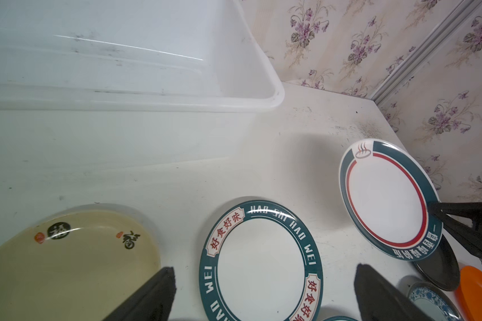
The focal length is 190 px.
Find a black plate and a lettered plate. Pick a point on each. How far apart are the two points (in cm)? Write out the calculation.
Black plate: pixel (438, 267), depth ~ 40.4 cm
Lettered plate: pixel (260, 271), depth ~ 26.9 cm
Gap across the image ~ 37.8 cm
Depth gap = 40.4 - 26.9 = 13.5 cm
Total distance = sqrt(gap across the image**2 + depth gap**2) = sqrt(37.8**2 + 13.5**2) = 40.1 cm
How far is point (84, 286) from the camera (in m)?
0.20
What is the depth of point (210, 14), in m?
0.38
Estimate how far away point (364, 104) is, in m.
0.68
